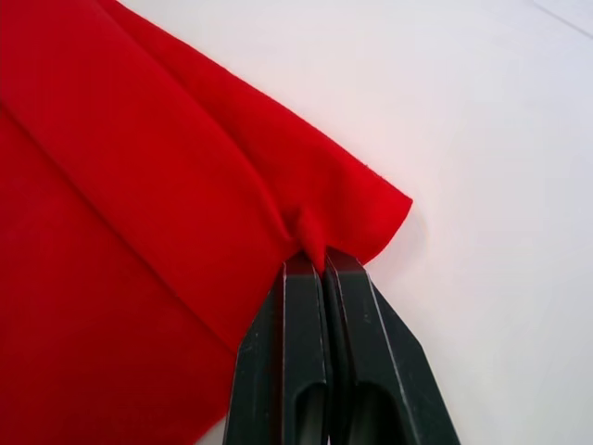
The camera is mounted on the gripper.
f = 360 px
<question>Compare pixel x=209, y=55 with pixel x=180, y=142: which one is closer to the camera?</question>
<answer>Pixel x=180, y=142, I think.</answer>
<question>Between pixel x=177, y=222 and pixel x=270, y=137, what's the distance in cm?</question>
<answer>My estimate is 3.8 centimeters.</answer>
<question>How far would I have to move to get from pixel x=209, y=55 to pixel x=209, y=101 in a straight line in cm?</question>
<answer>Close to 3.8 centimeters.</answer>
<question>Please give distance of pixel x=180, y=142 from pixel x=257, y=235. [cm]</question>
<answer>Roughly 4.2 centimeters in a straight line.</answer>
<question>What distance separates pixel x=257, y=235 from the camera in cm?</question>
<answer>10.2 centimeters from the camera.</answer>
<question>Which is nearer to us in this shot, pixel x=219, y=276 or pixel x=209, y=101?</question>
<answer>Pixel x=219, y=276 is in front.</answer>
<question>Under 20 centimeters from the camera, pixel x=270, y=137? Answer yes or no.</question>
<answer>yes</answer>
